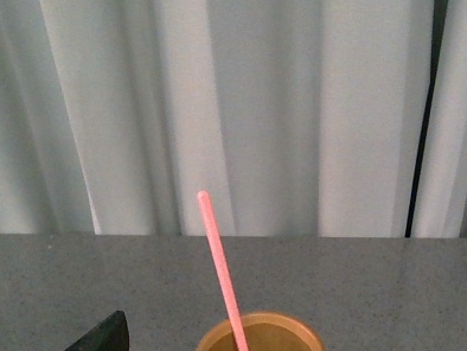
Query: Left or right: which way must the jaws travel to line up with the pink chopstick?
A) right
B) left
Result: B) left
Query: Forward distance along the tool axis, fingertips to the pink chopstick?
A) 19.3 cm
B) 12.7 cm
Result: A) 19.3 cm
